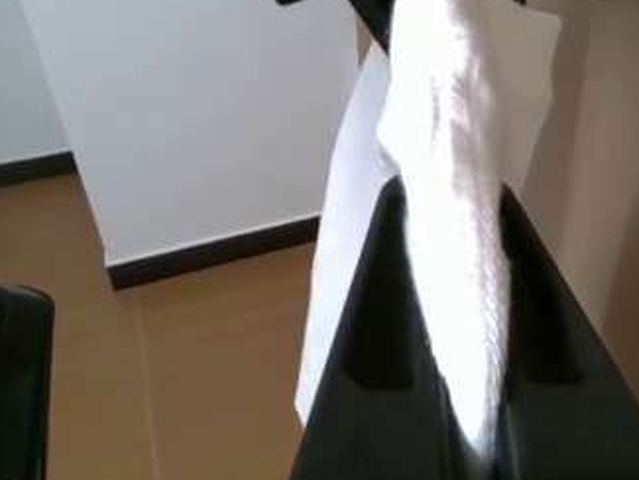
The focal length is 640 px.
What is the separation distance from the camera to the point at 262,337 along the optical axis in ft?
6.175

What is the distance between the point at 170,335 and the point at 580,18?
148.9 centimetres

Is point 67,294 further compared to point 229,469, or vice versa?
point 67,294

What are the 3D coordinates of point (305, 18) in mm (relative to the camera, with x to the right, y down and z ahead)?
(-37, -638, 1823)

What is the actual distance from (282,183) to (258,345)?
1.827ft

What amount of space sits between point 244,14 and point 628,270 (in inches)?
51.55

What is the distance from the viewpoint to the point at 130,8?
1.714m

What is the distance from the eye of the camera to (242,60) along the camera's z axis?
1.861 metres

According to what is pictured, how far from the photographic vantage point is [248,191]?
2.114m

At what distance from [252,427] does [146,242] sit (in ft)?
2.575

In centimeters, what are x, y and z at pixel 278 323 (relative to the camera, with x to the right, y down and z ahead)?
(-11.6, 24.6, 192.1)

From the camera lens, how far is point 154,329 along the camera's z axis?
6.405 feet

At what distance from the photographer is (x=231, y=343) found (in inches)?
73.76

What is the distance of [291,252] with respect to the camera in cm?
218.5

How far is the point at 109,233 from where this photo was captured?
2071 mm

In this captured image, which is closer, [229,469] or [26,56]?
[229,469]

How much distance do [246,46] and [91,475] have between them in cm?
118.0

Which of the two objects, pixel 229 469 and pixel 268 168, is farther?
pixel 268 168

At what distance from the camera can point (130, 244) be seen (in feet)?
6.945

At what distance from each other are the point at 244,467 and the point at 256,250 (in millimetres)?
837

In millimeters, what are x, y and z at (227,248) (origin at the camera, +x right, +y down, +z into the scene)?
(-300, 28, 2173)
